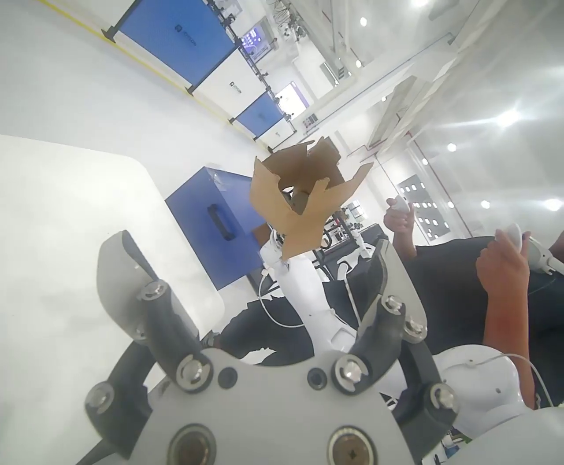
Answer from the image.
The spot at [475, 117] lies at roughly 4.1 m from the camera.
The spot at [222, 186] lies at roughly 0.8 m from the camera.
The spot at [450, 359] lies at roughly 0.3 m from the camera.
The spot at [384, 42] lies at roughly 4.6 m from the camera.
